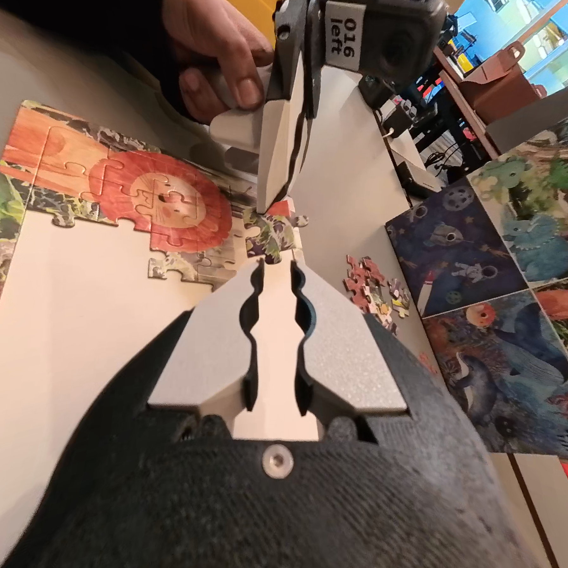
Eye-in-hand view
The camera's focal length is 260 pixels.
What distance separates the spot at pixel x=58, y=458 from the camera, in cm? Answer: The spot at pixel x=58, y=458 sits about 10.9cm away.
What distance separates the spot at pixel x=411, y=252 from the camera, in cm? Answer: The spot at pixel x=411, y=252 sits about 35.8cm away.
What distance separates the spot at pixel x=456, y=88 from the camera, in cm? Answer: The spot at pixel x=456, y=88 sits about 170.7cm away.
What distance separates the spot at pixel x=548, y=151 from the camera, in cm? Answer: The spot at pixel x=548, y=151 sits about 26.9cm away.
What distance separates the spot at pixel x=188, y=250 from the camera, in cm? Answer: The spot at pixel x=188, y=250 sits about 18.5cm away.
What distance separates the spot at pixel x=234, y=356 from the camera, in cm? Answer: The spot at pixel x=234, y=356 sits about 7.6cm away.
